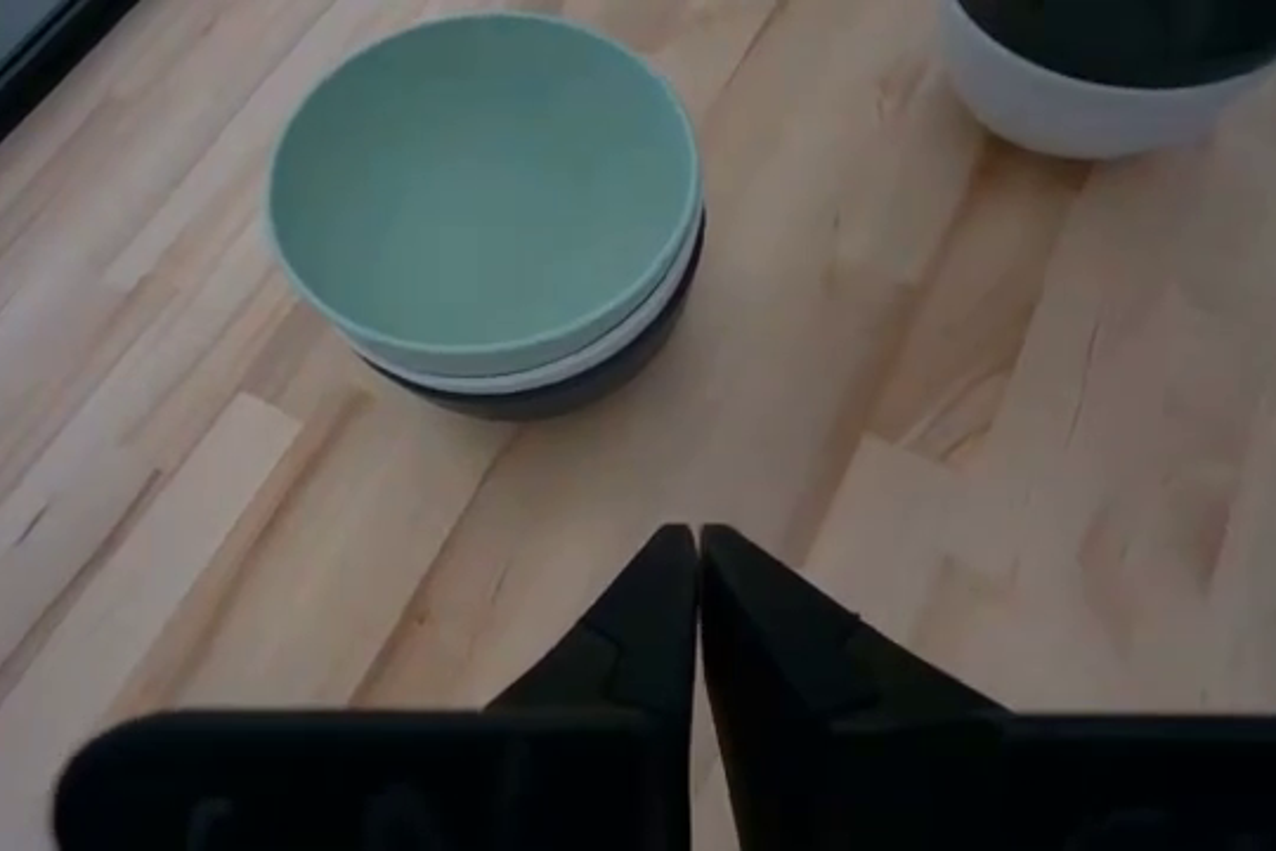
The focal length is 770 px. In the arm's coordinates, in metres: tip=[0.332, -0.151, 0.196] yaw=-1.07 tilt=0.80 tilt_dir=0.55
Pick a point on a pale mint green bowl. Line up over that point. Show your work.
Pale mint green bowl: at (490, 178)
Spot straight below the gripper: (690, 715)
Error right in the picture ≈ -0.077 m
Error up in the picture ≈ 0.203 m
Picture right, in the arm's axes = (cos(yaw), sin(yaw)) = (cos(-1.07), sin(-1.07)) = (0.480, -0.877)
Picture up, in the arm's axes = (-sin(yaw), cos(yaw)) = (0.877, 0.480)
Move = error right × picture right + error up × picture up = -0.077 × (0.480, -0.877) + 0.203 × (0.877, 0.480) = (0.141, 0.165) m
Goal = tip + move = (0.332, -0.151) + (0.141, 0.165) = (0.473, 0.014) m
Length of the move = √(0.141² + 0.165²) = 0.217 m
Lined up to begin with (within 0.02 m)? 0.217 ≥ 0.02, so no
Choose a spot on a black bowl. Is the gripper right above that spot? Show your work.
Black bowl: at (551, 400)
Spot straight below the gripper: (690, 715)
Error right in the picture ≈ -0.048 m
Error up in the picture ≈ 0.102 m
Picture right, in the arm's axes = (cos(yaw), sin(yaw)) = (cos(-1.07), sin(-1.07)) = (0.480, -0.877)
Picture up, in the arm's axes = (-sin(yaw), cos(yaw)) = (0.877, 0.480)
Move = error right × picture right + error up × picture up = -0.048 × (0.480, -0.877) + 0.102 × (0.877, 0.480) = (0.066, 0.091) m
Goal = tip + move = (0.332, -0.151) + (0.066, 0.091) = (0.398, -0.060) m
Length of the move = √(0.066² + 0.091²) = 0.112 m
Lined up (within 0.02 m)? 0.112 ≥ 0.02, so no
